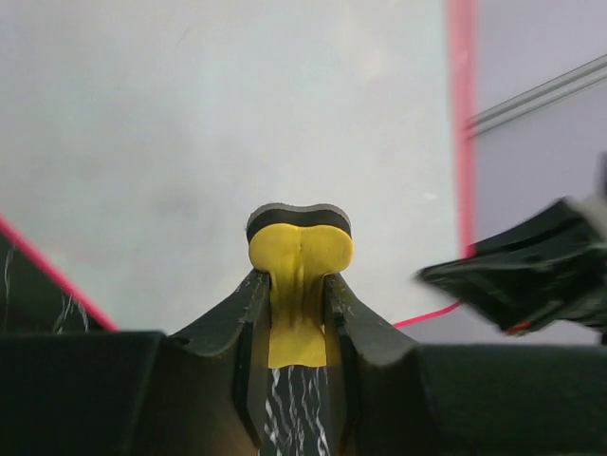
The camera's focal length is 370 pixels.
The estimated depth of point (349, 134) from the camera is 23.9 cm.
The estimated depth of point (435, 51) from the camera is 20.9 cm.
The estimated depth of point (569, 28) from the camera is 57.9 cm.
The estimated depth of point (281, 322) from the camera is 13.7 cm.
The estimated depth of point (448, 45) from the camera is 20.6 cm.
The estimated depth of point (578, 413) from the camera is 3.0 cm.
